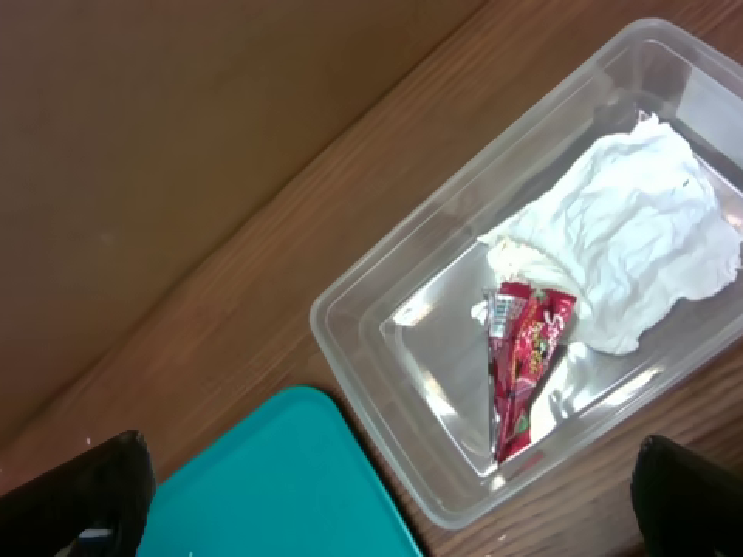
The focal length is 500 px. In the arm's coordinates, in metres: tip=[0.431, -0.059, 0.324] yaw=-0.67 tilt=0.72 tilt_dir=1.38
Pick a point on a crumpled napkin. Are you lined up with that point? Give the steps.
Crumpled napkin: pixel (627, 246)
Spot straight below the gripper: (550, 398)
Gap right in the image ≈ 0.064 m
Gap up in the image ≈ 0.111 m
Image right, in the arm's axes = (cos(yaw), sin(yaw)) = (cos(-0.67), sin(-0.67)) = (0.784, -0.621)
Image up, in the arm's axes = (-sin(yaw), cos(yaw)) = (0.621, 0.784)
Move = gap right × image right + gap up × image up = 0.064 × (0.784, -0.621) + 0.111 × (0.621, 0.784) = (0.119, 0.047) m
Goal = tip + move = (0.431, -0.059) + (0.119, 0.047) = (0.550, -0.012) m
Distance to move = √(0.119² + 0.047²) = 0.128 m
Lined up (within 0.02 m)? 0.128 ≥ 0.02, so no
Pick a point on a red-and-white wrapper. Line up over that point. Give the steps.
Red-and-white wrapper: pixel (522, 364)
Spot straight below the gripper: (550, 398)
Gap right in the image ≈ -0.013 m
Gap up in the image ≈ 0.025 m
Image right, in the arm's axes = (cos(yaw), sin(yaw)) = (cos(-0.67), sin(-0.67)) = (0.784, -0.621)
Image up, in the arm's axes = (-sin(yaw), cos(yaw)) = (0.621, 0.784)
Move = gap right × image right + gap up × image up = -0.013 × (0.784, -0.621) + 0.025 × (0.621, 0.784) = (0.005, 0.028) m
Goal = tip + move = (0.431, -0.059) + (0.005, 0.028) = (0.436, -0.031) m
Distance to move = √(0.005² + 0.028²) = 0.028 m
Lined up before the move (within 0.02 m)? 0.028 ≥ 0.02, so no
